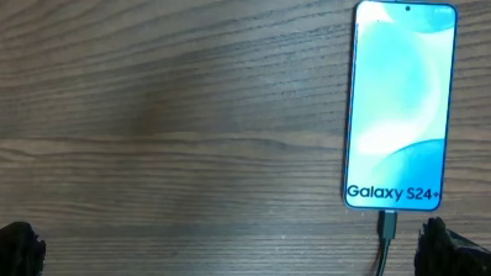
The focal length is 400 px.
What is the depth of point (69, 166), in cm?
31.0
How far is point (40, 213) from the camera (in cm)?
31.3
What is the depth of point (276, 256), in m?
0.317
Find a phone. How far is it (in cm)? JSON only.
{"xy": [404, 30], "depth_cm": 29.5}
